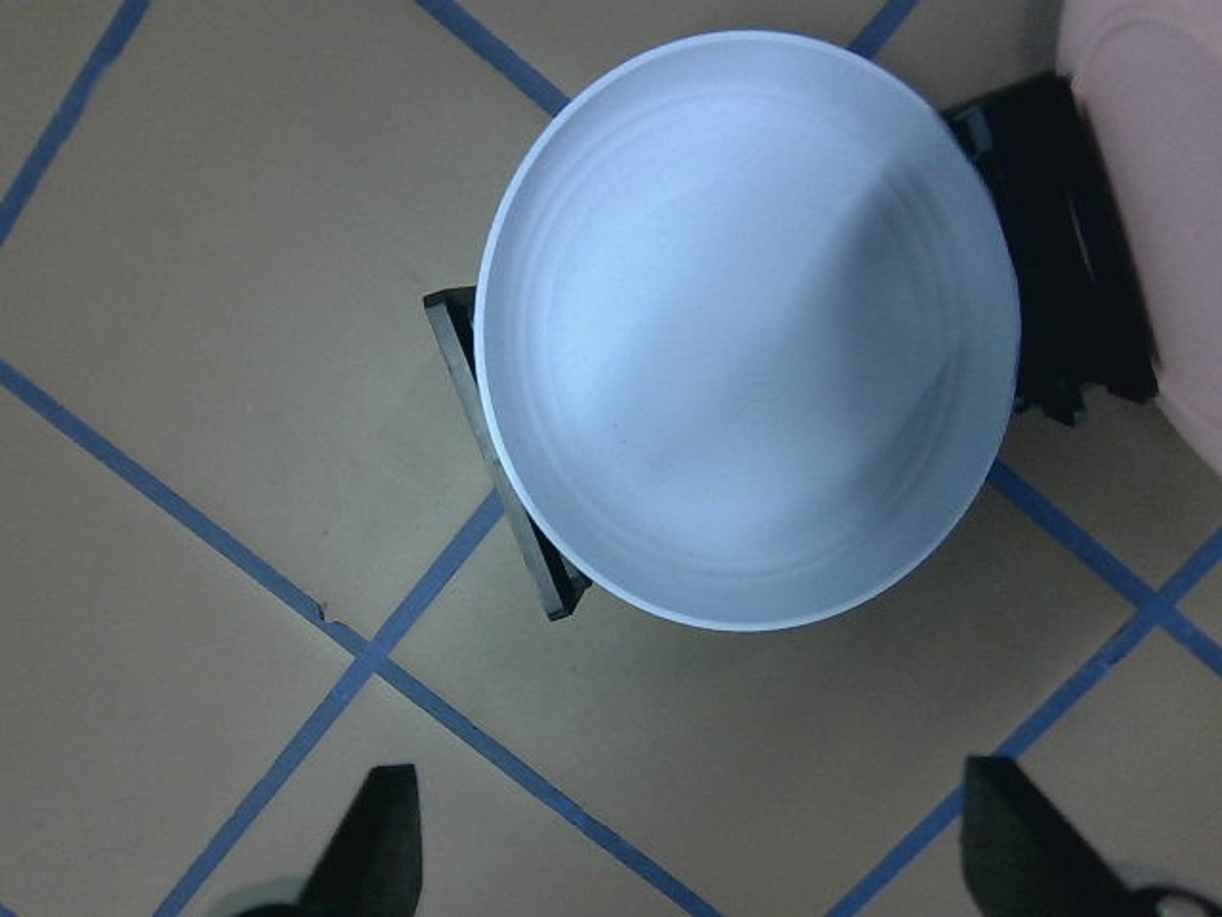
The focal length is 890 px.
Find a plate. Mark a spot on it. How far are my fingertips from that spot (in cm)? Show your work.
Where the fingertips would meet: at (684, 779), depth ≈ 16.0 cm
Plate: at (749, 300), depth ≈ 32.5 cm
Forward = object depth − fingertip depth = 32.5 − 16.0 = 16.5 cm
Right of the fingertips ≈ 3.6 cm
Down from the fingertips ≈ -11.7 cm
Distance = √(forward² + right² + down²) = √(16.5² + 3.6² + (-11.7)²) = 20.5 cm
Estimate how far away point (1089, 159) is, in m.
0.27
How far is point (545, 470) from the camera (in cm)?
29.7
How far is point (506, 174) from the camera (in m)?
0.35
